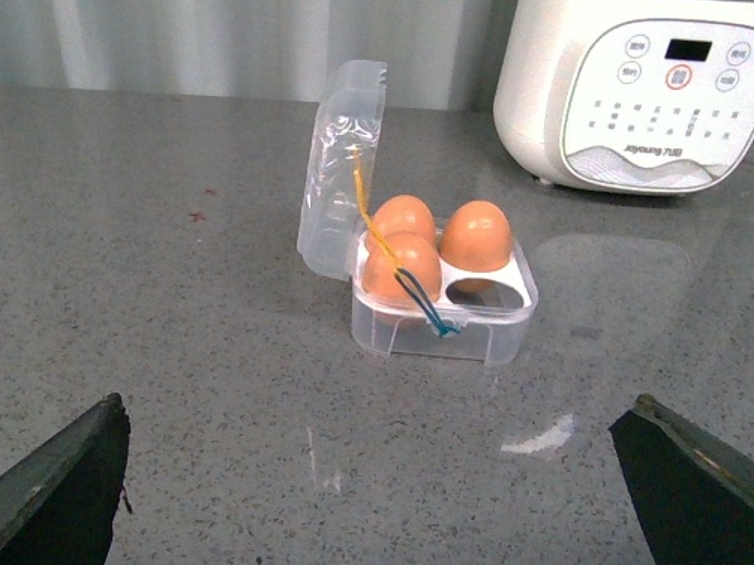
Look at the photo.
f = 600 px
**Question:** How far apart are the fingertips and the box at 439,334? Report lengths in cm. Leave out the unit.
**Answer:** 21.4

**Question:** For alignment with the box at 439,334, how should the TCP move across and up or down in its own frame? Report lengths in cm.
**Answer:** 5.4 to the right, 10.5 down

